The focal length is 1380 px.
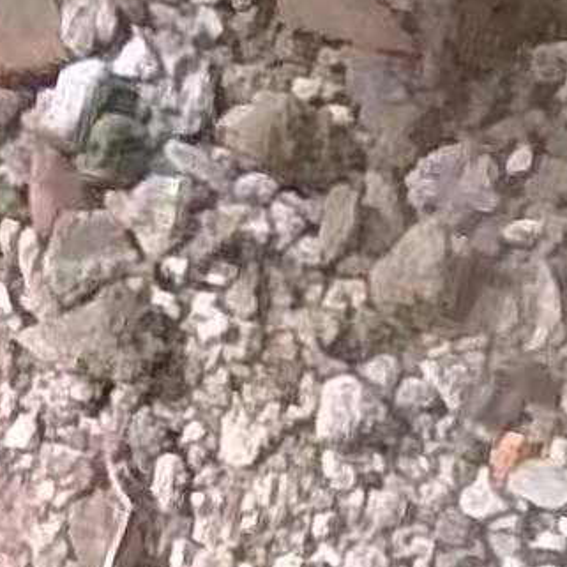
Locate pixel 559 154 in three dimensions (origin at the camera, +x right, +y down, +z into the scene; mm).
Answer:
(124, -57, 626)

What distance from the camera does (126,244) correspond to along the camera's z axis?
0.579m

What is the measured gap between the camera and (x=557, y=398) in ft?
1.947

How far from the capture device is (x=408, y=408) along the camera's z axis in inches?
23.38

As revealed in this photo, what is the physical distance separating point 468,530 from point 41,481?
0.178 metres

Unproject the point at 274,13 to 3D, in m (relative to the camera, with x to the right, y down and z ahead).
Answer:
(-0.004, -0.120, 0.622)

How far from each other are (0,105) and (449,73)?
196mm

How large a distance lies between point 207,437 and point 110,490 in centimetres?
4.5

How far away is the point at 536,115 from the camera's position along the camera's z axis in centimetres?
63.0

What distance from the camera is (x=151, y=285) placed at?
575 millimetres

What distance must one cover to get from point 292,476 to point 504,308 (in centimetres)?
12.5

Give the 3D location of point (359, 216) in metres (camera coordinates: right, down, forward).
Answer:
(0.033, -0.029, 0.601)

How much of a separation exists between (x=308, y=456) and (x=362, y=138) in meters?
0.146

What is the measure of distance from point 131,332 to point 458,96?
18.4 centimetres

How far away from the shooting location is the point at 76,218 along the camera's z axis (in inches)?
22.47

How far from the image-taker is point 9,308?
566 millimetres

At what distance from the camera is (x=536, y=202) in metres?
0.615

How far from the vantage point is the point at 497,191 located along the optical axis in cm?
61.0
